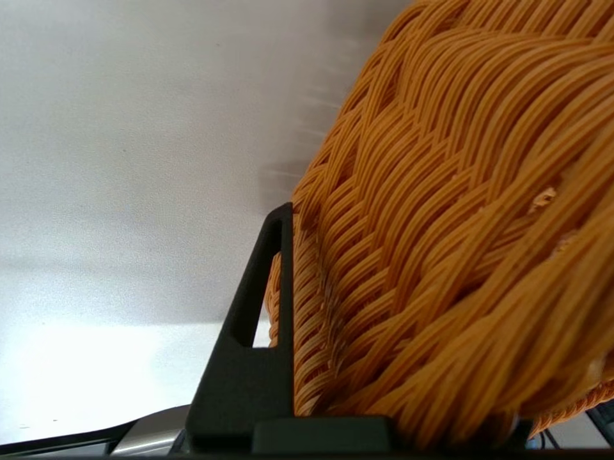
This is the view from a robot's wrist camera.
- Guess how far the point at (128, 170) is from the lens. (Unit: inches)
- Roughly 5.2 inches.
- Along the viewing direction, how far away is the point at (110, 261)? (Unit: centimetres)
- That's 15.9 centimetres.
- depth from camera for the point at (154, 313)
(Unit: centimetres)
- I'd estimate 19.2 centimetres.
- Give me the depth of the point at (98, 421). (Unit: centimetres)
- Roughly 25.9 centimetres.
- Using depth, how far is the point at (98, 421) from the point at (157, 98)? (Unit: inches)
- 9.2 inches
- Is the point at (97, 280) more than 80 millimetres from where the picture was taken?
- Yep
